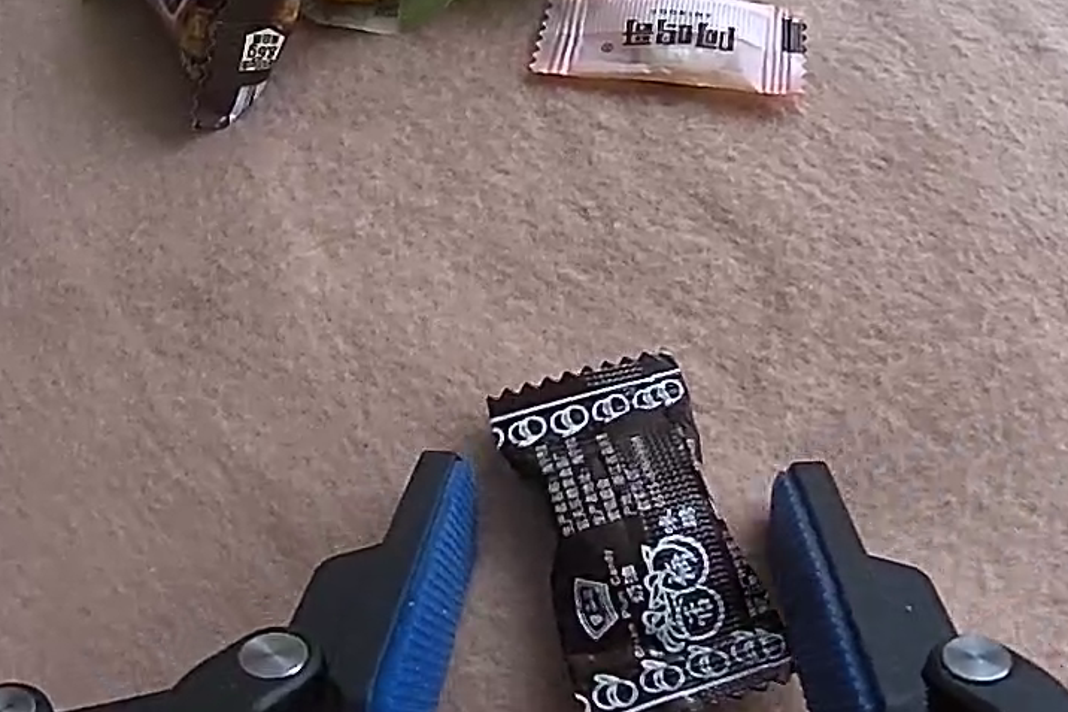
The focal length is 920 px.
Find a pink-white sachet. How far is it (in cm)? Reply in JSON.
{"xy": [668, 39], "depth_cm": 16.3}
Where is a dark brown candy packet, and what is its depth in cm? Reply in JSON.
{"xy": [646, 547], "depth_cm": 11.2}
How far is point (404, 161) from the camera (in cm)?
15.6
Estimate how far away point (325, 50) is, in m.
0.170
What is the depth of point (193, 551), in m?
0.120
